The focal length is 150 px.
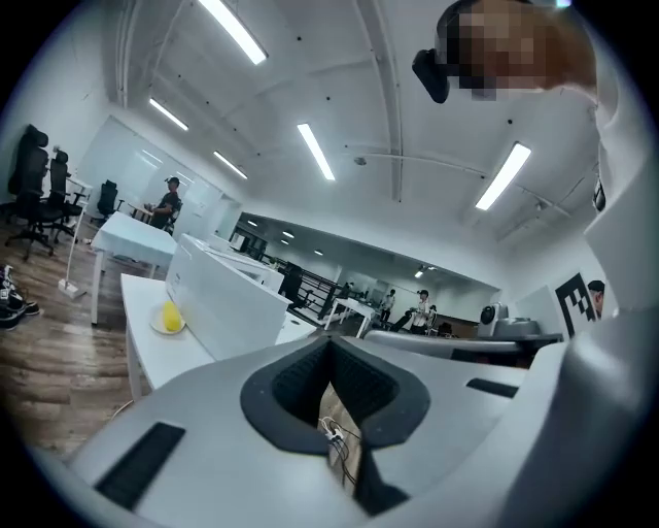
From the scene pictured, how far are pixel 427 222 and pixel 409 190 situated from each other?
2.707ft

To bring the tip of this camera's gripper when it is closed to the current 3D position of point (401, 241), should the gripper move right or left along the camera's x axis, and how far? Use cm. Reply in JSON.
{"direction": "right", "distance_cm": 160.0}

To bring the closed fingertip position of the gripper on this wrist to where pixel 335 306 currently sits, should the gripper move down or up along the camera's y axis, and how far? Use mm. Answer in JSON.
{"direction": "down", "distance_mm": 956}

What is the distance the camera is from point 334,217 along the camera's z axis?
390.8 centimetres

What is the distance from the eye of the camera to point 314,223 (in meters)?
4.09

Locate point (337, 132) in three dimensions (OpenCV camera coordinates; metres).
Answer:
(0.152, -2.427, 2.465)

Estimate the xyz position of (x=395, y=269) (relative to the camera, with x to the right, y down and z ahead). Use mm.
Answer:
(2078, 296, 4618)

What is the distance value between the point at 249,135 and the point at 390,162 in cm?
373.8

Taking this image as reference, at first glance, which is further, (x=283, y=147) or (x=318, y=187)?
(x=318, y=187)

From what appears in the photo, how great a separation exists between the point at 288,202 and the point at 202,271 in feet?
14.87

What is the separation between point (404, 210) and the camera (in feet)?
10.86

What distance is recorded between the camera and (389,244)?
11.041 ft

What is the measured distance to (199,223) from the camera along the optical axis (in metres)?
4.13

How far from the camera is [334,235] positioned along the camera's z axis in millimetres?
3905

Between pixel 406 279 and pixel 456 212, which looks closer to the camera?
pixel 456 212

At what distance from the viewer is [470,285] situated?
3.92m

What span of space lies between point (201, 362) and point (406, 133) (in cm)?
316.1

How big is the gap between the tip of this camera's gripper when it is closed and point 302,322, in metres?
0.97

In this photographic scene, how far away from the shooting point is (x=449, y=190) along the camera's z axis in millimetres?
2491

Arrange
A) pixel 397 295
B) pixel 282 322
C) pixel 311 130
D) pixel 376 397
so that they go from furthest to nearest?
pixel 397 295 → pixel 311 130 → pixel 282 322 → pixel 376 397

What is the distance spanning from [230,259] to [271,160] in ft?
15.70

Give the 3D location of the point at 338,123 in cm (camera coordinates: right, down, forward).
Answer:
(16.2, -246.6, 226.1)

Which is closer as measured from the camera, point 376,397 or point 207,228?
point 376,397

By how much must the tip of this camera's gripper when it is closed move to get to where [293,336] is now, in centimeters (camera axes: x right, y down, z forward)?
(-18.6, 33.4, 62.0)

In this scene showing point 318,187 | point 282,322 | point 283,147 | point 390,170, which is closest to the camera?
point 282,322

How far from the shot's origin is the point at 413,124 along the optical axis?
169.9 centimetres

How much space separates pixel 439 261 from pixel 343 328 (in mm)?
2748
